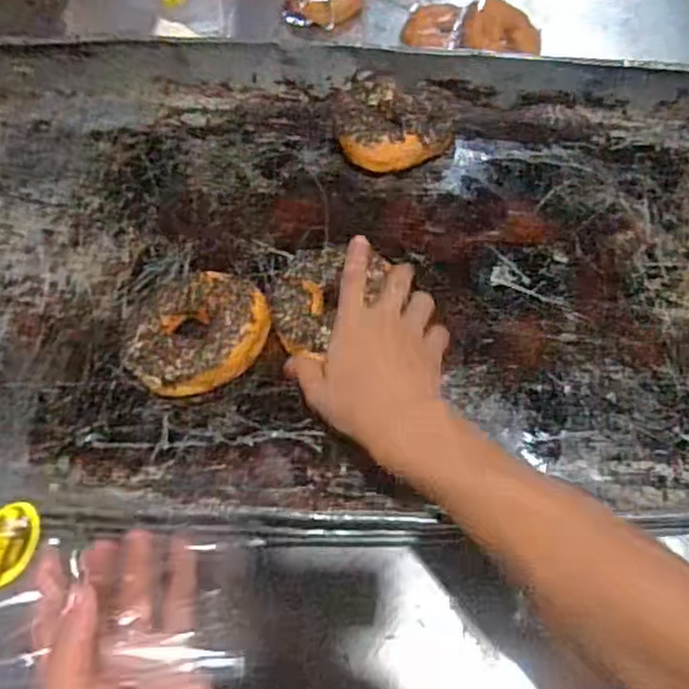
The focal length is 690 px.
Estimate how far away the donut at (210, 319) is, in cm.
50.4
